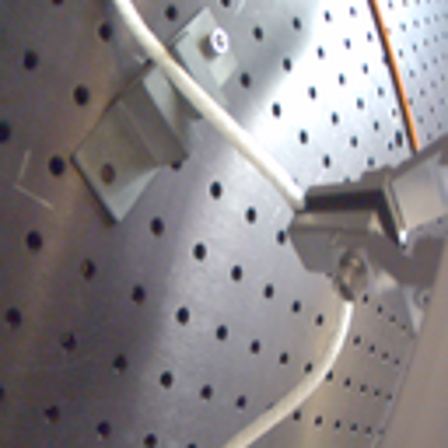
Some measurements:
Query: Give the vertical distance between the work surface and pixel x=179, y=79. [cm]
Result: Its height is 3.2 cm.
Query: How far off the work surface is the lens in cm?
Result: It's 15.2 cm up.
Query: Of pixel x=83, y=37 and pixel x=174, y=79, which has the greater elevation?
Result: Pixel x=174, y=79 is higher.
